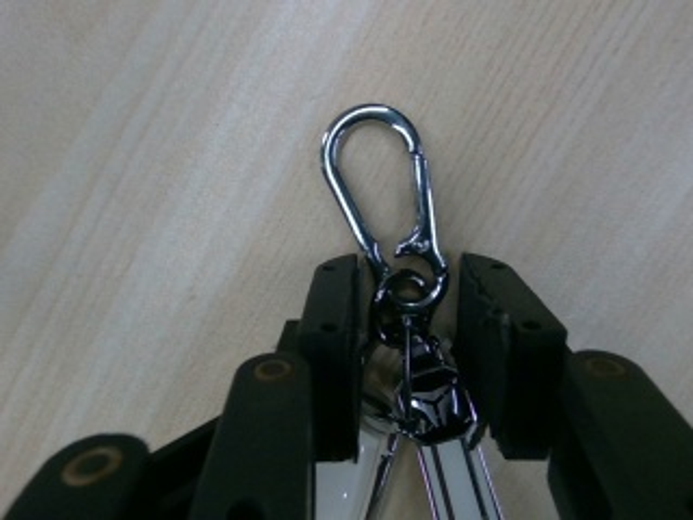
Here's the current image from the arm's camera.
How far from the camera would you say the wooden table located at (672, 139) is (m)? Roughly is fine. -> It's roughly 0.10 m from the lens.
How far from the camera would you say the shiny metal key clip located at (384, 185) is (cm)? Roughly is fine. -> Roughly 11 cm from the viewpoint.
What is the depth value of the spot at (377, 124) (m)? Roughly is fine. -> It's about 0.10 m away.
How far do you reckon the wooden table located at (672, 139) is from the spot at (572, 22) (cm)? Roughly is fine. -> Around 3 cm, point to point.
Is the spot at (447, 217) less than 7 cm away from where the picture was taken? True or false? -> false
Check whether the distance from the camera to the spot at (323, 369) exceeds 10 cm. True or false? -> false
